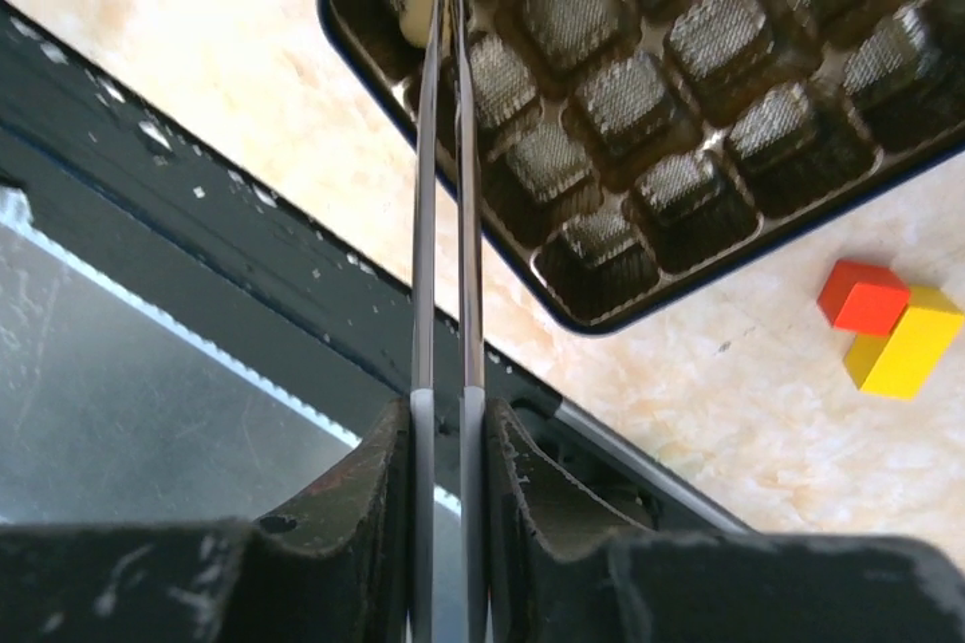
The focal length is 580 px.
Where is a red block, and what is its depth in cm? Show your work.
Location: (865, 294)
Edge pixels: (856, 332), (870, 265)
Apparent span = sqrt((870 - 856)^2 + (332 - 265)^2) = 68 px
Actual span ≈ 3.2 cm
Distance = focal length * actual span / apparent span = 580 * 3.2 / 68 = 27.3 cm
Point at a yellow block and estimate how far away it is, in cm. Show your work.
Location: (893, 361)
Edge pixels: (868, 392), (937, 290)
Apparent span = sqrt((937 - 868)^2 + (392 - 290)^2) = 123 px
Actual span ≈ 5.7 cm
Distance = focal length * actual span / apparent span = 580 * 5.7 / 123 = 26.9 cm
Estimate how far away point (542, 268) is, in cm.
25.7
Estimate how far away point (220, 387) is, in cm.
39.8
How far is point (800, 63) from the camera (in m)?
0.205
